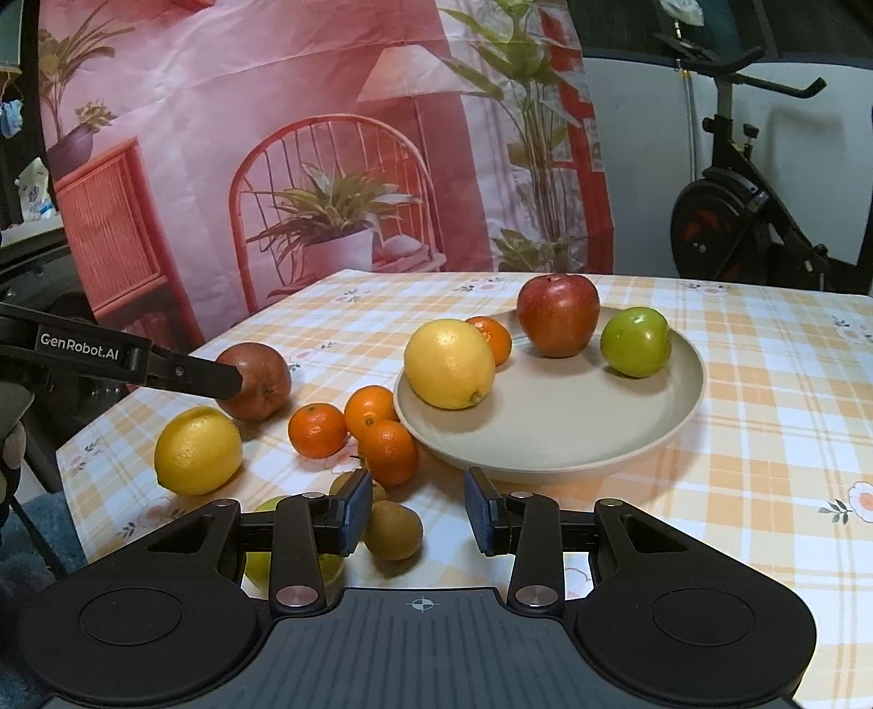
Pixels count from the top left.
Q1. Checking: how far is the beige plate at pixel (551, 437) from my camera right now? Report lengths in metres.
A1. approximately 0.217 m

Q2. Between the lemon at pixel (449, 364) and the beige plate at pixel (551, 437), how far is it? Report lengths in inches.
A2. approximately 2.8 in

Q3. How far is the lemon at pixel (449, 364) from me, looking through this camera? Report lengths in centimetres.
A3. approximately 23.6 cm

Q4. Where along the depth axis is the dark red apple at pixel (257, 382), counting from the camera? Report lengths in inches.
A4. approximately 11.2 in

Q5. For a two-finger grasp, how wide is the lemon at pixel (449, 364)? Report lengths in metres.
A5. approximately 0.057 m

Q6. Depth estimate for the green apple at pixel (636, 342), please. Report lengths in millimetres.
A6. approximately 222 mm

